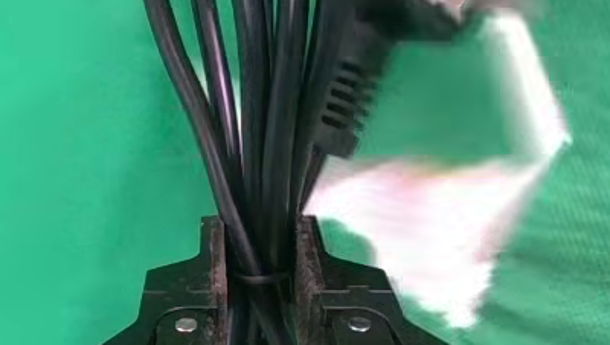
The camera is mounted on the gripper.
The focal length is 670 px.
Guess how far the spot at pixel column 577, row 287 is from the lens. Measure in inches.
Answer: About 7.0 inches.
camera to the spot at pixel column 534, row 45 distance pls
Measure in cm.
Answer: About 17.4 centimetres.
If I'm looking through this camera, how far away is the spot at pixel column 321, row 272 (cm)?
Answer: About 14.2 centimetres.
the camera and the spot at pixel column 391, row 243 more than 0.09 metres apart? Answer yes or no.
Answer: Yes.
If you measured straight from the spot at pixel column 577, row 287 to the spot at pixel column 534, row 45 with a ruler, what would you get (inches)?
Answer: About 2.4 inches.
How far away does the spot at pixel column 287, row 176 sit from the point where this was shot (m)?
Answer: About 0.153 metres.
